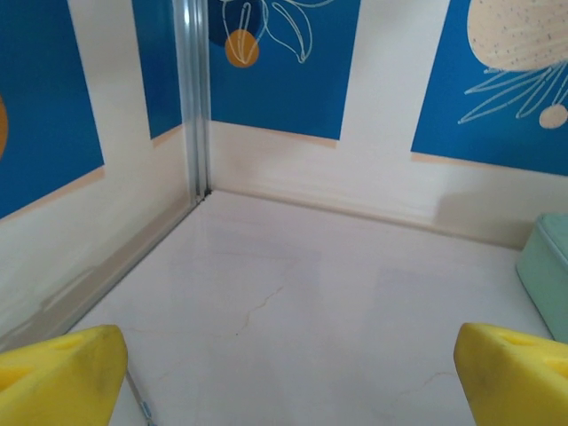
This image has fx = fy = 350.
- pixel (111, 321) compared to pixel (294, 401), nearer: Pixel (294, 401)
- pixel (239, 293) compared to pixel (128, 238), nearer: Pixel (239, 293)
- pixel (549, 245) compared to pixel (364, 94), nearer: Pixel (549, 245)
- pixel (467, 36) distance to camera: 500 mm
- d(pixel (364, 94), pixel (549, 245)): 346 mm
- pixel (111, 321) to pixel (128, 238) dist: 176 mm
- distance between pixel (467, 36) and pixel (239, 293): 487 mm
